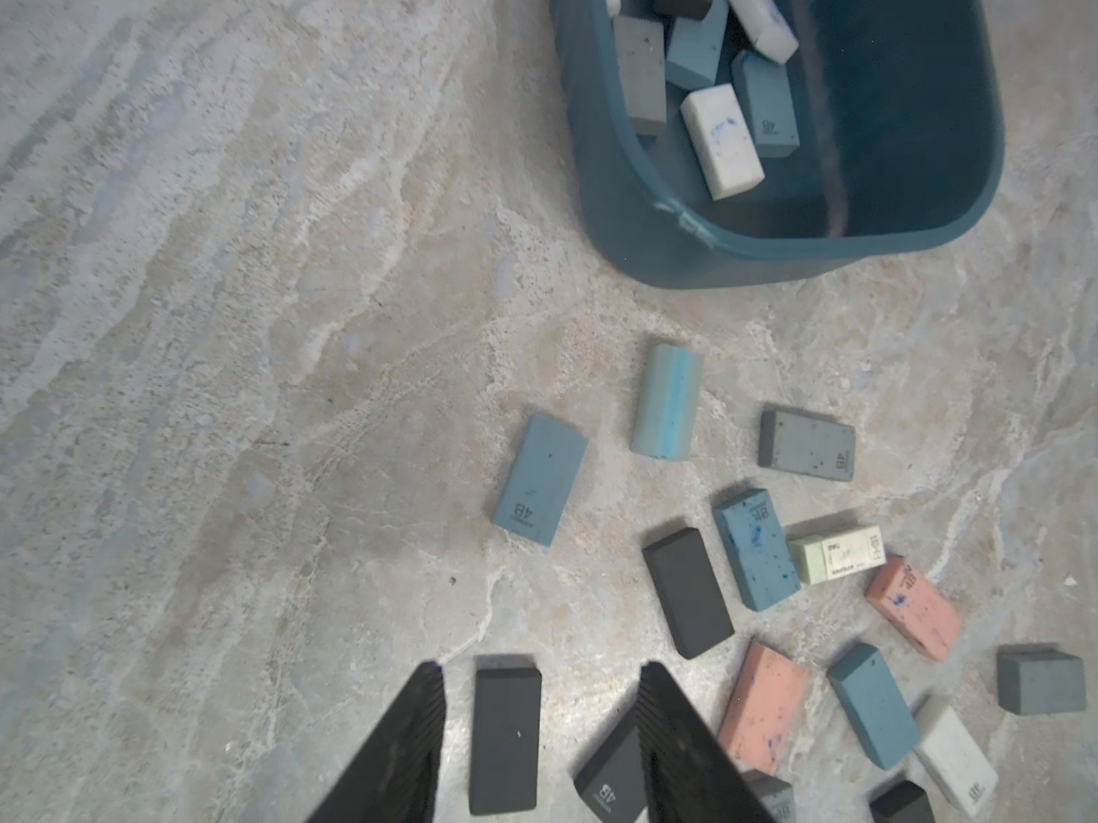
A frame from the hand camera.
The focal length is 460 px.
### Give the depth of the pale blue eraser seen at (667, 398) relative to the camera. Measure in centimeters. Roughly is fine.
19 cm

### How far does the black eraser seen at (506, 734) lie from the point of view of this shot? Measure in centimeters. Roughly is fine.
17 cm

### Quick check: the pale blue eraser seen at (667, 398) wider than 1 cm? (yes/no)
yes

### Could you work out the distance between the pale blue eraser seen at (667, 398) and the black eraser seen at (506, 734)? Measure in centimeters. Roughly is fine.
13 cm

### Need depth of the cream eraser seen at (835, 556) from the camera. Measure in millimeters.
206 mm

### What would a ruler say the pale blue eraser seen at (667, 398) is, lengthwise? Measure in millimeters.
45 mm

